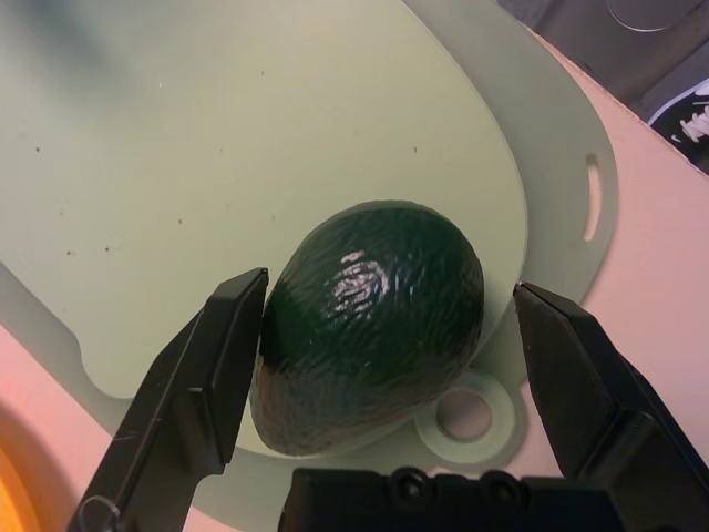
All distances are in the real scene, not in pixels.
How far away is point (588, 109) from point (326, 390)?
0.122 m

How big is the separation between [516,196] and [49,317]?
0.660 ft

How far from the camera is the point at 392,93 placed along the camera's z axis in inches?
6.08

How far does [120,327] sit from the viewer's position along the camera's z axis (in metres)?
0.184

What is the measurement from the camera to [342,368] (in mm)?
97

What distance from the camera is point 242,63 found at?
0.543 feet

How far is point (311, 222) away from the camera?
16.4 centimetres

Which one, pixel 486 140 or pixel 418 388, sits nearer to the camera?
pixel 418 388

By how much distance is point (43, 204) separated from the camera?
188 mm

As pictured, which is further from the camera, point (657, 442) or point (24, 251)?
point (24, 251)

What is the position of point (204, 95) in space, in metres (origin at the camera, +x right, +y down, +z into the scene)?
(-0.058, -0.067, 0.169)

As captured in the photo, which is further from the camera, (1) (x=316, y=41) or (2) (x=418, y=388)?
(1) (x=316, y=41)

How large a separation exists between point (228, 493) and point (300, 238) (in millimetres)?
112

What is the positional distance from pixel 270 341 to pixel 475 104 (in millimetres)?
104

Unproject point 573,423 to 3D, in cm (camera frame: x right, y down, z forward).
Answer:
(4.5, 3.2, 8.9)

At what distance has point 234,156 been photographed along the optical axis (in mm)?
168

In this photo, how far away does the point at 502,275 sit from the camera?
153 millimetres

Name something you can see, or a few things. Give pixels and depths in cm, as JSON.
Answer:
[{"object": "avocado", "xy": [366, 345], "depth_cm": 9.4}]
